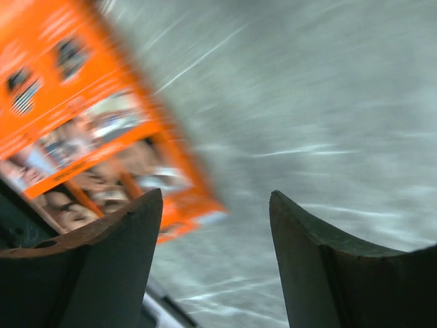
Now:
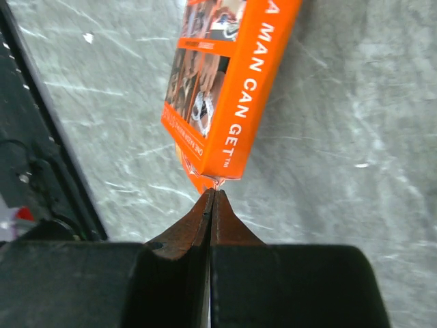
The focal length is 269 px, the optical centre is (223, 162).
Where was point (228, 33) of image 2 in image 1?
moved
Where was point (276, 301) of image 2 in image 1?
on the gripper
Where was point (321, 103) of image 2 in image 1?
out of view
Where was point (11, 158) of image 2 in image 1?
out of view
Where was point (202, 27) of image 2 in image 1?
moved
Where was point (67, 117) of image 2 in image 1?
out of view
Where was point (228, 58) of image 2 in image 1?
moved
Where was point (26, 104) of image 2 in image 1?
out of view
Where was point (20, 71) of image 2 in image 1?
out of view
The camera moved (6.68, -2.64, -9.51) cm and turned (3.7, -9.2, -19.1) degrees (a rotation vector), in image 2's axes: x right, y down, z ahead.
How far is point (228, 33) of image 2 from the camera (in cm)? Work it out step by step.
In image 1: it moved, so can't triangulate
Estimated depth: about 12.6 cm
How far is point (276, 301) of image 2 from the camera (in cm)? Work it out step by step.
In image 1: it moves with the camera, so can't triangulate
Estimated depth: about 2.9 cm
